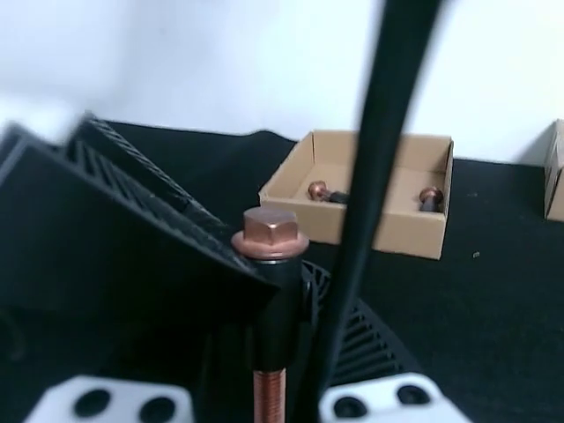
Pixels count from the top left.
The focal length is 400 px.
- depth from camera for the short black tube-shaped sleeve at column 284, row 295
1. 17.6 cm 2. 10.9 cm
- 2. 10.9 cm
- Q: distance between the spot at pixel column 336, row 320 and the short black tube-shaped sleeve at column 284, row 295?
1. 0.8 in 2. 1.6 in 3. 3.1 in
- 1. 0.8 in
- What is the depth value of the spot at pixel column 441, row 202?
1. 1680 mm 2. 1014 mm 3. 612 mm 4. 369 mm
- 4. 369 mm
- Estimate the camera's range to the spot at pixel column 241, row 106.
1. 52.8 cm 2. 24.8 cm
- 1. 52.8 cm
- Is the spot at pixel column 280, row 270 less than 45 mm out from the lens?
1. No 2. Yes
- 1. No
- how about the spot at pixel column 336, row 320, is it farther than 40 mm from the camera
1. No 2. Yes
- 2. Yes
